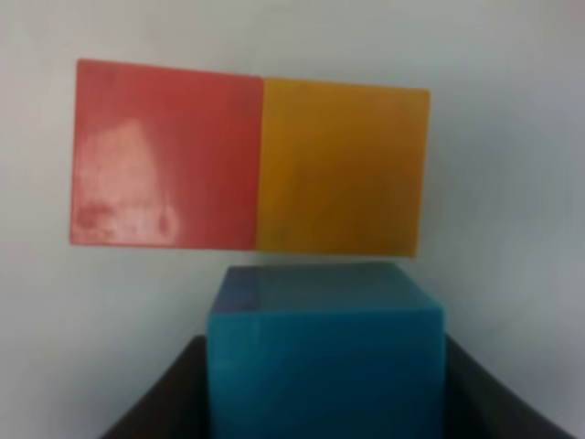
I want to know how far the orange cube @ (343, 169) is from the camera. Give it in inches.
5.0 inches
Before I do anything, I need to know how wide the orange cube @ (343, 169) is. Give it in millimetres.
39 millimetres
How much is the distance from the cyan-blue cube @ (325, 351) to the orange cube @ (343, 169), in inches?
1.7 inches
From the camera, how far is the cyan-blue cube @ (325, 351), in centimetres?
10.3 centimetres
